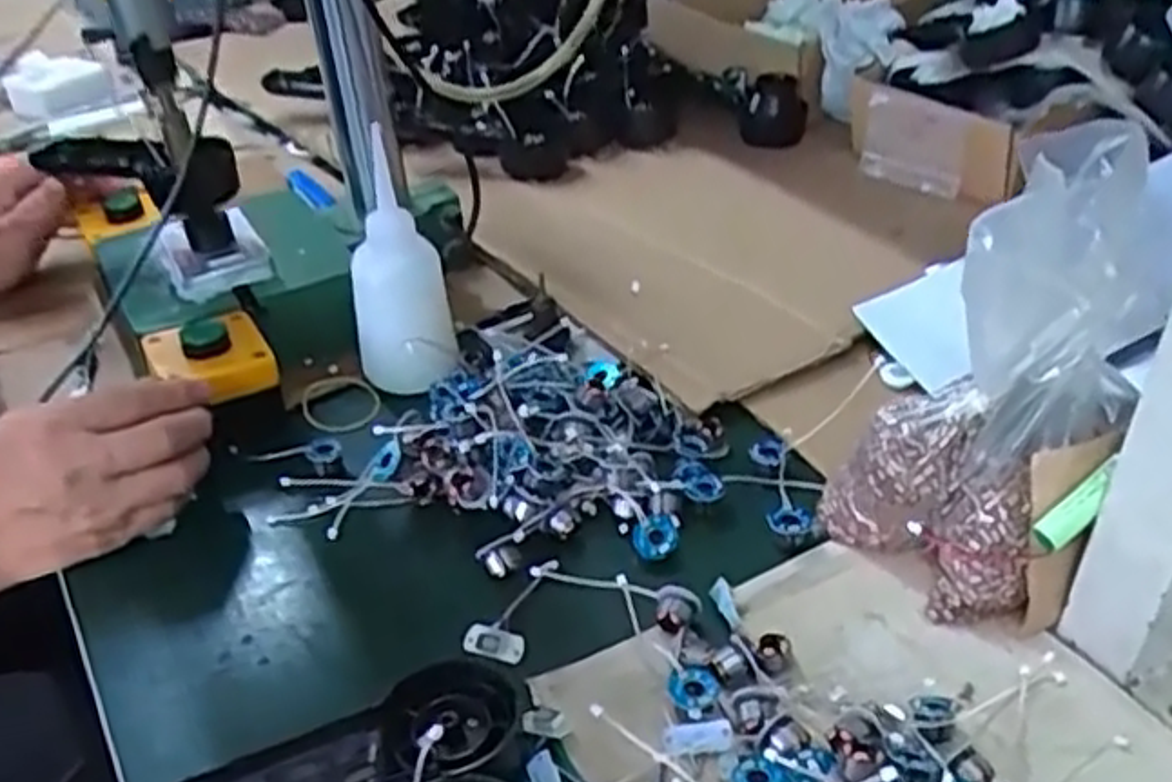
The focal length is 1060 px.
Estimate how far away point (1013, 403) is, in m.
0.46
